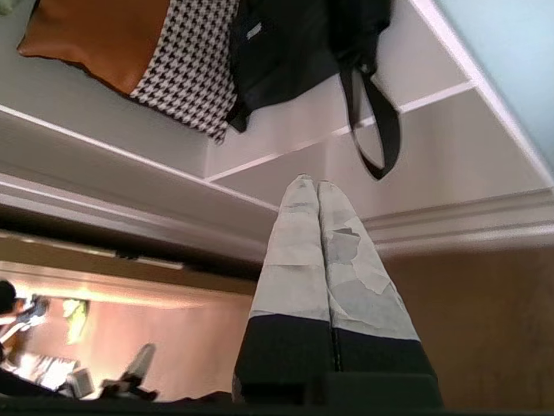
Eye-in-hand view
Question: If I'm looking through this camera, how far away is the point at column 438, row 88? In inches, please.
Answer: 18.8 in

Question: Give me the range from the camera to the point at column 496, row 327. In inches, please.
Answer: 30.0 in

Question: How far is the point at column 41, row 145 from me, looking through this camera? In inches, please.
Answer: 25.6 in

